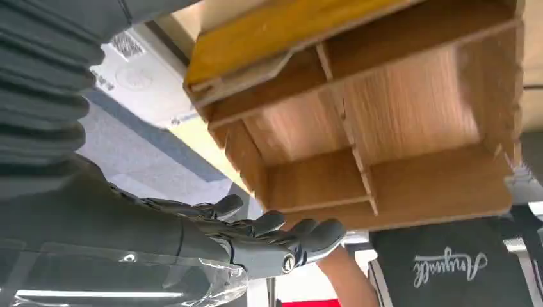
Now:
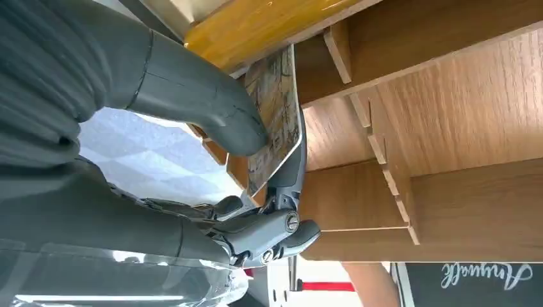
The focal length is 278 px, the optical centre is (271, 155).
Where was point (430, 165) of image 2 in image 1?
[384, 154]
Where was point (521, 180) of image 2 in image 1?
[447, 164]
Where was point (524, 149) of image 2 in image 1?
[448, 142]
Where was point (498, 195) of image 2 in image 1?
[432, 175]
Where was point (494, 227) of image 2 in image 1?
[429, 197]
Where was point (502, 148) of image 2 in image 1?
[433, 140]
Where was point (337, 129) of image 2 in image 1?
[314, 124]
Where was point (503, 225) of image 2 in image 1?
[435, 196]
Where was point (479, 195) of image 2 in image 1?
[419, 176]
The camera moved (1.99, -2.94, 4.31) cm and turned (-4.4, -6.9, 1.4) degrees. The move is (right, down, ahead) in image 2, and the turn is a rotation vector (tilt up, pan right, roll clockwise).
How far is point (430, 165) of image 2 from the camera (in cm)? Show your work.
Match in image 1: (384, 154)
Lens distortion: small
With the camera's turn undone = (384, 154) rotated by (4.4, 6.9, -1.4) degrees = (425, 129)
Parallax in y = 129 - 165 = -36 px
Pixels from centre = 129 - 155 = -26 px
Depth = (focal length * move down - pixels from centre * move ahead) / parallax = (278 * (-2.94) - (-26) * 4.31) / (-36) = (-817.32 - (-112.06)) / (-36) = -705.26 / (-36) = 19.6 cm
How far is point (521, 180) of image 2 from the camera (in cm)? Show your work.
Match in image 1: (447, 164)
Lens distortion: small
With the camera's turn undone = (447, 164) rotated by (4.4, 6.9, -1.4) degrees = (498, 137)
Parallax in y = 137 - 180 = -43 px
Pixels from centre = 137 - 155 = -18 px
Depth = (focal length * move down - pixels from centre * move ahead) / parallax = (278 * (-2.94) - (-18) * 4.31) / (-43) = (-817.32 - (-77.58)) / (-43) = -739.74 / (-43) = 17.2 cm
